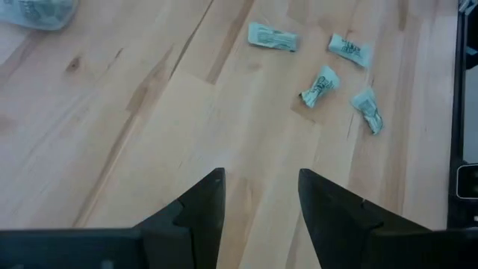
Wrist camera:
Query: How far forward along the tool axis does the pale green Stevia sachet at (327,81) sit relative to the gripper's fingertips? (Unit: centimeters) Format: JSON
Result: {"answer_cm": 19.2}
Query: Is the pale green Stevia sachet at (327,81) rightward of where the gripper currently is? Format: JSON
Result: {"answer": true}
